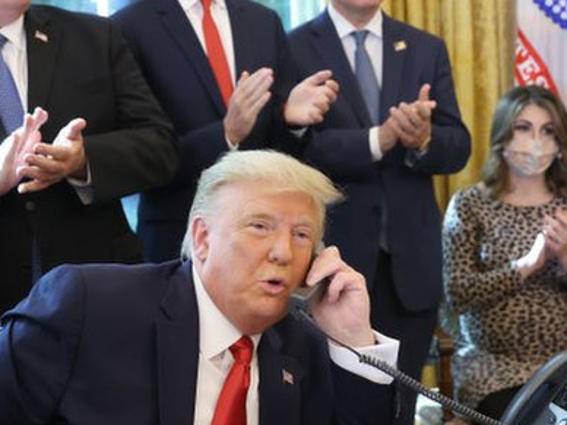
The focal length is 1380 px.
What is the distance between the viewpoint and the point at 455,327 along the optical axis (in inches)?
172

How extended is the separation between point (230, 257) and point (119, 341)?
220mm

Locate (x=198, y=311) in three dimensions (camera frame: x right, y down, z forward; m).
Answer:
(-0.14, 0.16, 2.24)

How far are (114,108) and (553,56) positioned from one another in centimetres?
201

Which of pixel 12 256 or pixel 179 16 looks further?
pixel 179 16

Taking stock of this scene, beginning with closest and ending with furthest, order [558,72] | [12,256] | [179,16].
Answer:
1. [12,256]
2. [179,16]
3. [558,72]

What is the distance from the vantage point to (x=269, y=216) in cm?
223

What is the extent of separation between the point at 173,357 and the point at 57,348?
0.18 m

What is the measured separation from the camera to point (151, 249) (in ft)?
12.3

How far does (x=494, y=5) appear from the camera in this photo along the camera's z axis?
15.9 feet

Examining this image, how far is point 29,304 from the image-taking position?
2.21 metres

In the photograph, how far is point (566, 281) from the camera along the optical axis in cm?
407

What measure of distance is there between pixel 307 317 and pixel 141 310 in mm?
286

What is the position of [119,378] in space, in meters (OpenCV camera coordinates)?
(-0.26, 0.26, 2.17)

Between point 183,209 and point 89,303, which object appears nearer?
point 89,303

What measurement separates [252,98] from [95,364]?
1.39 meters

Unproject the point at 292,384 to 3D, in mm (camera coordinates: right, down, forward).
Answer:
(16, 284, 2280)

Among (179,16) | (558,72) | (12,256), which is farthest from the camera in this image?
(558,72)

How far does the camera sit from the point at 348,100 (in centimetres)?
398

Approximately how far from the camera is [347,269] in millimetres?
2314

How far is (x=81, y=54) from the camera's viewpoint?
133 inches

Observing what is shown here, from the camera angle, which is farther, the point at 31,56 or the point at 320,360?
the point at 31,56

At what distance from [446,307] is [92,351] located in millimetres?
2254
